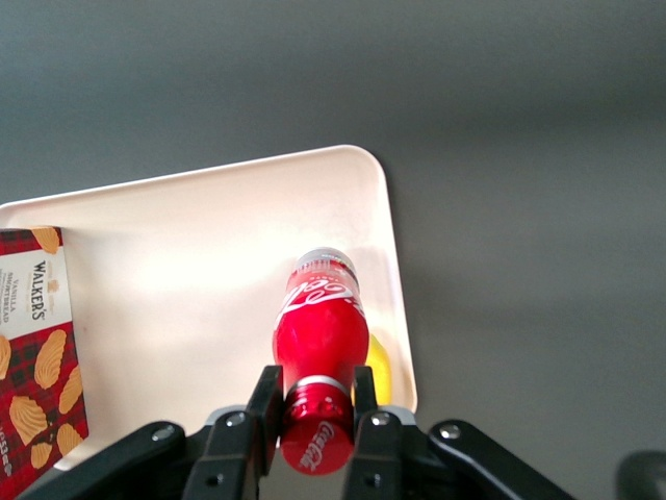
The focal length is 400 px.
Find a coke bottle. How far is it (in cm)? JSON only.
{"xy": [321, 333], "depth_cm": 16.3}
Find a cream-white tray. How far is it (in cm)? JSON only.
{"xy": [186, 259], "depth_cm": 36.8}
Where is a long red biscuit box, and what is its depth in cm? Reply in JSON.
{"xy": [37, 353], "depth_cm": 33.5}
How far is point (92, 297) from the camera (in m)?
0.375
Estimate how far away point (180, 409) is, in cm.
38.5
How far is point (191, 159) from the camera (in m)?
0.359
